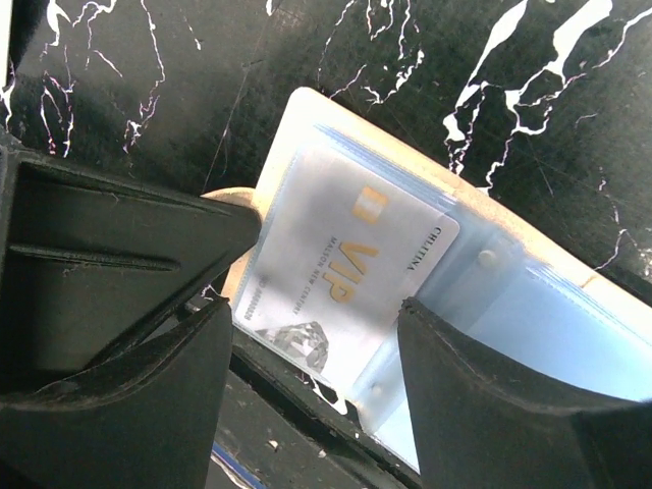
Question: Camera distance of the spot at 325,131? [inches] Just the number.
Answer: 5.7

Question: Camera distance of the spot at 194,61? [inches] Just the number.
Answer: 6.2

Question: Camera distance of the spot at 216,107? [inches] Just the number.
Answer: 6.3

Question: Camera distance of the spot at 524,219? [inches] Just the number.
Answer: 5.0

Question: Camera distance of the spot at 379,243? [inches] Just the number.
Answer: 5.8

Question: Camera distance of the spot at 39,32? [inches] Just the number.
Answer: 7.3

